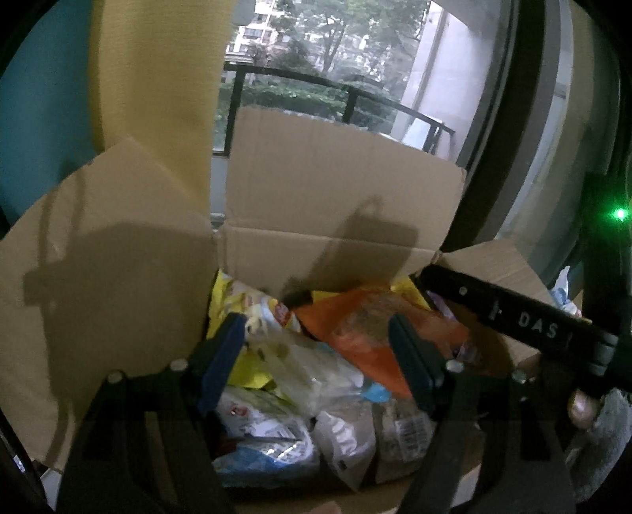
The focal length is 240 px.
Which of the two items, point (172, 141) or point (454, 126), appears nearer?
point (172, 141)

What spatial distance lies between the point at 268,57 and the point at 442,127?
1.43m

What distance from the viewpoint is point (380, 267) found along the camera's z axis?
0.28 meters

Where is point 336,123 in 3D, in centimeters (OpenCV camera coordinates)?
(2.0, -11.7, 19.2)

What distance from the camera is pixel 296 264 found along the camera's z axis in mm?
253

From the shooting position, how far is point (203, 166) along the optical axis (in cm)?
16.6

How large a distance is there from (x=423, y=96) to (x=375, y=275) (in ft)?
7.12

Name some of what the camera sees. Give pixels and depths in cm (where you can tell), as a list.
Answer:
- open cardboard box (340, 222): 23.8 cm
- clear bag (312, 368)

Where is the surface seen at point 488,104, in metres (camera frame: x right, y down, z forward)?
(0.239, -0.207, 0.218)

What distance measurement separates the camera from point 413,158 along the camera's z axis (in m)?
0.22

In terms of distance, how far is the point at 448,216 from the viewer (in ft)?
0.85

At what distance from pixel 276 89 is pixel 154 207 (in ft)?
4.79

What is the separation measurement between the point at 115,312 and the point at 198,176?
0.416 ft

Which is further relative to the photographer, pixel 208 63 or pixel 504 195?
pixel 504 195

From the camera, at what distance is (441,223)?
0.865ft

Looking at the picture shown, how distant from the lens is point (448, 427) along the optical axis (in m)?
0.04

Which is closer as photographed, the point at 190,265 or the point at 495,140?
the point at 190,265

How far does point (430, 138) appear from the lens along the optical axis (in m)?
1.67
